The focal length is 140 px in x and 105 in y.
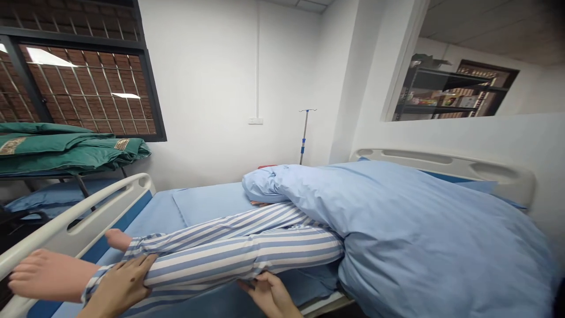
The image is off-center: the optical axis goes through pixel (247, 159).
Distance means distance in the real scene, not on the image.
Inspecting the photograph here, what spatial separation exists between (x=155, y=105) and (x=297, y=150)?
164.7 centimetres

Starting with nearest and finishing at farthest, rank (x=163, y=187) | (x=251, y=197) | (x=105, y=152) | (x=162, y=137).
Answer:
(x=251, y=197) → (x=105, y=152) → (x=162, y=137) → (x=163, y=187)

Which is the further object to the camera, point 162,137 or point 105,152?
point 162,137

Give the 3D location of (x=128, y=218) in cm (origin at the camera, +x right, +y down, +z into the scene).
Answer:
(-63.6, 42.3, 73.3)

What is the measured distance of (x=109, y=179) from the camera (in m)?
1.33

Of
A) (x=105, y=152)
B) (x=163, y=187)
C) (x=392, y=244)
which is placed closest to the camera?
(x=392, y=244)

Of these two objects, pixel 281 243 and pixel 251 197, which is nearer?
pixel 281 243

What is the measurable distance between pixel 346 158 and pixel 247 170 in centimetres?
119.0

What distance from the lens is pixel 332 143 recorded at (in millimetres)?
1490

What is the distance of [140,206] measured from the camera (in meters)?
0.86

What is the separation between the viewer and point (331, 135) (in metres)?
1.46

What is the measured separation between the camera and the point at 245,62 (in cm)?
136.5

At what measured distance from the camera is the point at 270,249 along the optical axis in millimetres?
360

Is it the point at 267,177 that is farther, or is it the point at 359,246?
the point at 267,177

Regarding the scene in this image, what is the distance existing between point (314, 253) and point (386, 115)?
1.68 m

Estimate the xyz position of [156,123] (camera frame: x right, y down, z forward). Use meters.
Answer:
(-0.948, -0.480, 1.421)

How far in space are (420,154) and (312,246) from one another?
1.54m

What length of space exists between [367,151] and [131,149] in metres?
2.25

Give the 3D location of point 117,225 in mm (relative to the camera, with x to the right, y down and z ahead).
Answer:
(-615, 421, 649)

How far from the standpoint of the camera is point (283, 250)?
1.201ft

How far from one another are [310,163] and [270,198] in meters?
1.13

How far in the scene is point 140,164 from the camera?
1544mm

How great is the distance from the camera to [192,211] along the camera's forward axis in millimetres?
815
